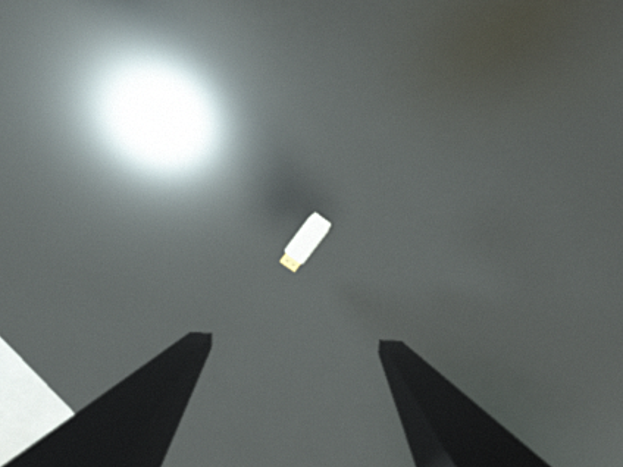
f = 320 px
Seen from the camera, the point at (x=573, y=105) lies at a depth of 24.8 centimeters.
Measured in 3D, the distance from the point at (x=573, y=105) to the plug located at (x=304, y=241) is 22.0 centimeters.
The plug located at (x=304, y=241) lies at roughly 24.7 centimeters from the camera.
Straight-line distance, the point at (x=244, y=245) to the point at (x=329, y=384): 14.7 centimeters.
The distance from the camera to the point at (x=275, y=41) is 22.8 centimeters.
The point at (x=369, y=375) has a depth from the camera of 28.4 centimeters.
